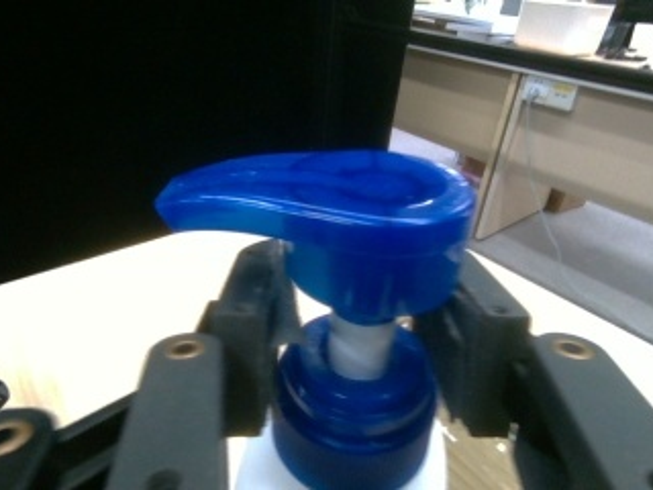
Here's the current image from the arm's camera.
I need to know: is pixel (478, 325) over 3 centimeters from the camera? Write 1 for yes and 0 for no.

1

Estimate the distance from the camera to pixel (298, 25).

134.6 centimeters.

depth of pixel (133, 33)

108.2 centimeters.

Next: pixel (111, 99) or pixel (619, 180), which is closer to the camera?

Pixel (111, 99).

